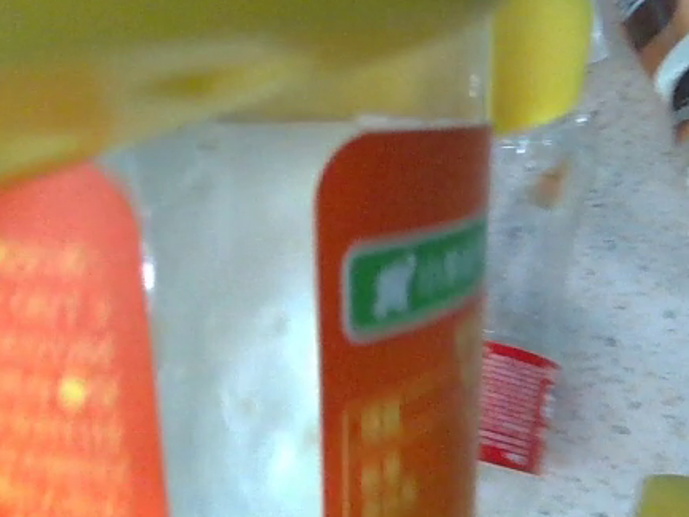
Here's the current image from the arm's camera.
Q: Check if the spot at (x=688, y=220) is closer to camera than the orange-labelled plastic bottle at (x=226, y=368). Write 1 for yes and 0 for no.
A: 0
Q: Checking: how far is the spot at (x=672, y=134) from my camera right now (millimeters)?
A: Relative to the camera, the spot at (x=672, y=134) sits at a depth of 293 mm.
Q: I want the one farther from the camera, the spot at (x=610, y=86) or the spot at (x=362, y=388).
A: Of the spot at (x=610, y=86) and the spot at (x=362, y=388), the more distant from the viewpoint is the spot at (x=610, y=86).
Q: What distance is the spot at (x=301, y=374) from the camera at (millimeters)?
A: The spot at (x=301, y=374) appears at a camera distance of 45 mm.
